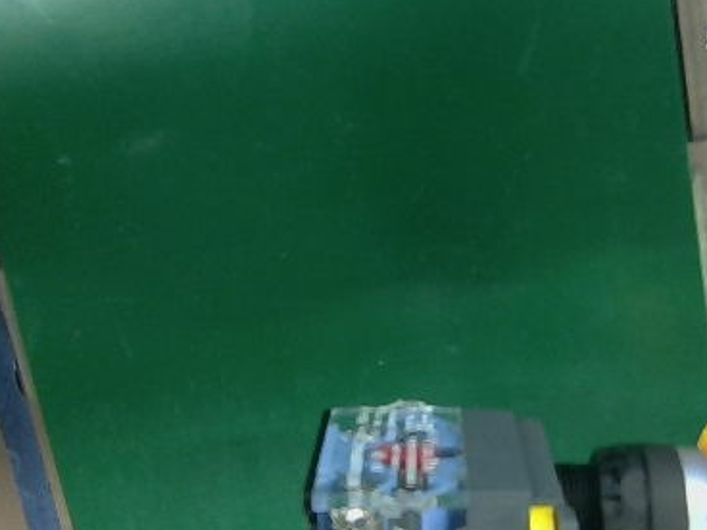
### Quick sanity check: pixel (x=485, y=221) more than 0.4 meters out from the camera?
no

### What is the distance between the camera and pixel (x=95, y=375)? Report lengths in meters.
0.201 meters

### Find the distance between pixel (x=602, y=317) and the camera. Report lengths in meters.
0.193 meters

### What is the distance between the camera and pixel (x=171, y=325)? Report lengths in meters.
0.199 meters

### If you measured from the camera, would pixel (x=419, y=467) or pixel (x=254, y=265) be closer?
pixel (x=419, y=467)

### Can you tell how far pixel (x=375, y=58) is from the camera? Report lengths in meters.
0.187 meters

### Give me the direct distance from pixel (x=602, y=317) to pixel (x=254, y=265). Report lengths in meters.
0.077 meters

